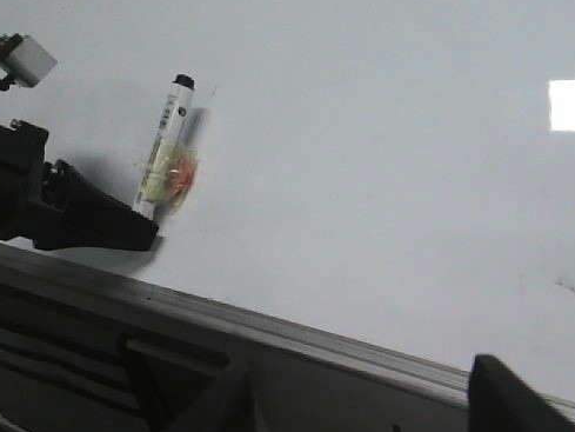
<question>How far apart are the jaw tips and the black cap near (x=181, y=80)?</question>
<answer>36 centimeters</answer>
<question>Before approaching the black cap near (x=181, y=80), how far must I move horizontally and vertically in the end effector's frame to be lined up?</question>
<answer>13 centimeters to the left, then 4 centimeters up</answer>
